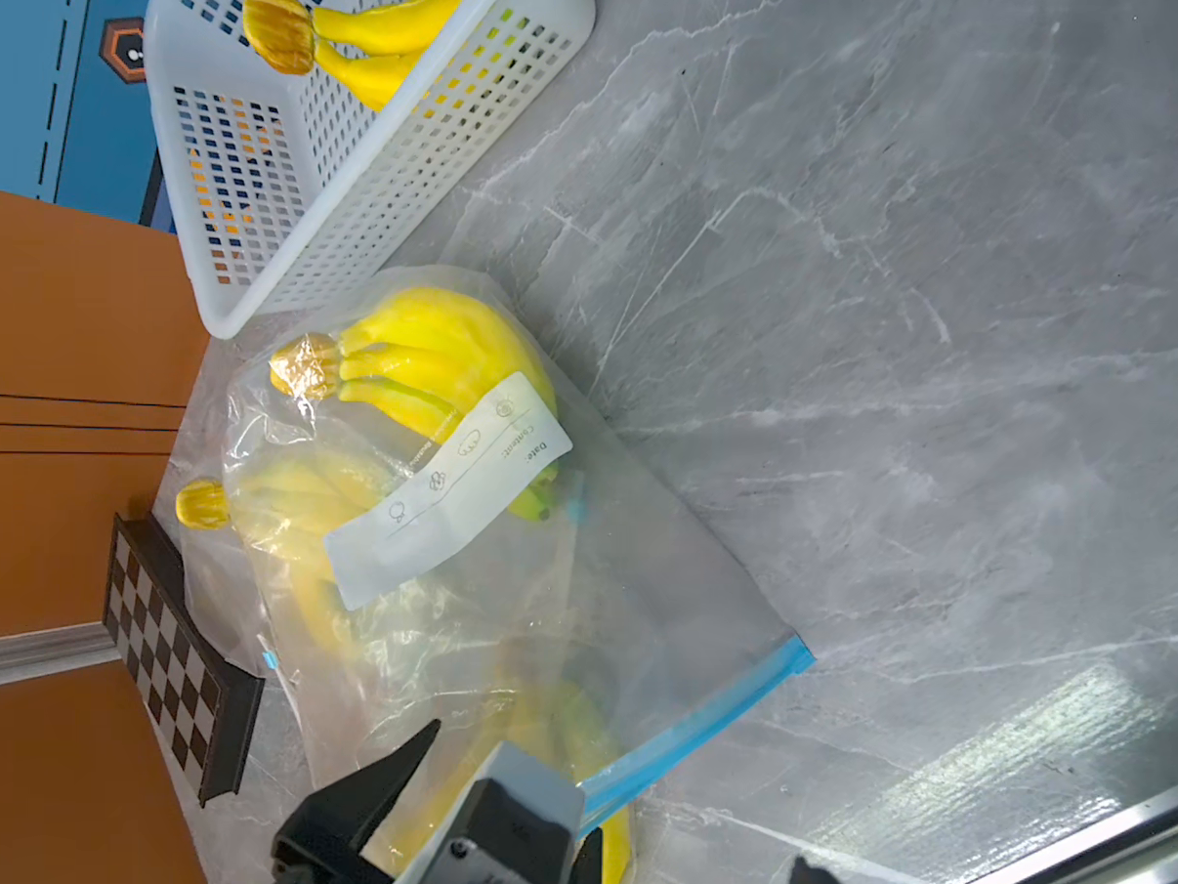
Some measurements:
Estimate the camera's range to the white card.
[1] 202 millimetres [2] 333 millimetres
2
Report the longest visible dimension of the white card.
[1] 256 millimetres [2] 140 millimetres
2
